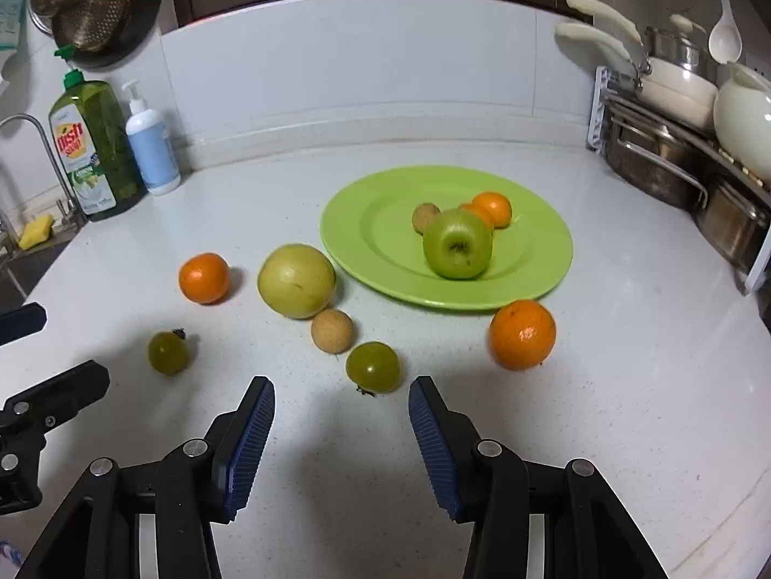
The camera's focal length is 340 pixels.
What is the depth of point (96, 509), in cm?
4.7
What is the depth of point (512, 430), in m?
0.15
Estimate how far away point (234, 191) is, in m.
0.41
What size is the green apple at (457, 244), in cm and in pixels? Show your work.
Physical size ≈ 4.9 cm
Edge pixels: (457, 208), (457, 280)
Apparent size = 280 - 208 = 72 px
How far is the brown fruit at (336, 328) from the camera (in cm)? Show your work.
Physical size ≈ 2.6 cm
Edge pixels: (317, 348), (349, 316)
Apparent size = √((349 - 317)² + (348 - 316)²) = 45 px
Depth = focal length × physical size / apparent size = 340 × 2.6 / 45 = 19.6 cm
